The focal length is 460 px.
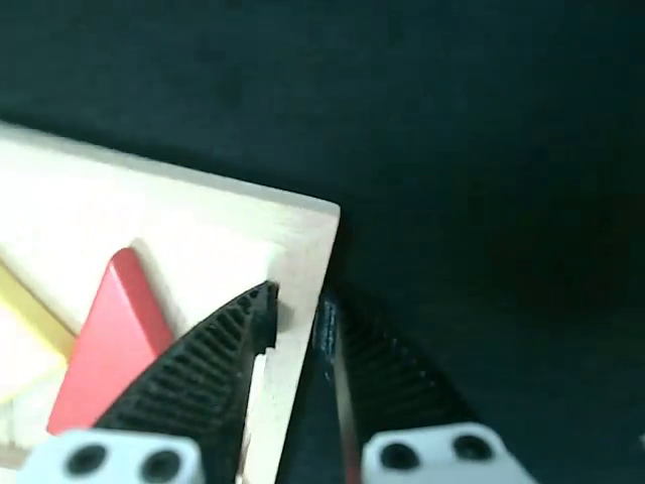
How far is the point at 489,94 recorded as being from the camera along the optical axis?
0.10 meters

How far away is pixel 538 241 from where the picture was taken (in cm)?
11.9

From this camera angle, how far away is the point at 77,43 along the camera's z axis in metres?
0.11

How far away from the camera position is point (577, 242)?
118mm

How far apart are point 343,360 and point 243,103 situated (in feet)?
0.21

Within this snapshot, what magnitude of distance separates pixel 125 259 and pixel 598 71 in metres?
0.13

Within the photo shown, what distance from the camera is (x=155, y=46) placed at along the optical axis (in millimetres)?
108

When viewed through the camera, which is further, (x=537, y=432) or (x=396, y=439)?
(x=537, y=432)

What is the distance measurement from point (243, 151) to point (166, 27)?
0.03 m

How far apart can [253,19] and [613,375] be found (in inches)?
5.44

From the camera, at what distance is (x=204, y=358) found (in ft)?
0.32

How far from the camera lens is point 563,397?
138 millimetres

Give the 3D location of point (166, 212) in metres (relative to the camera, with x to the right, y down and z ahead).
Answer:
(-0.041, -0.006, 0.125)

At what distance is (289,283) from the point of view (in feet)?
0.41

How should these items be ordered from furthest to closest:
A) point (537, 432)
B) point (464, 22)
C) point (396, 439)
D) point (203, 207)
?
point (537, 432) > point (203, 207) > point (464, 22) > point (396, 439)

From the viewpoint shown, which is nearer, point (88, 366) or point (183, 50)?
point (183, 50)

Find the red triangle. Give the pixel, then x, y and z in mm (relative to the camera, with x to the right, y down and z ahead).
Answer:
(107, 348), at (-62, 34, 137)

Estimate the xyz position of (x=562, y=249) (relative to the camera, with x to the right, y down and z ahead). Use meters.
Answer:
(0.064, 0.004, 0.119)
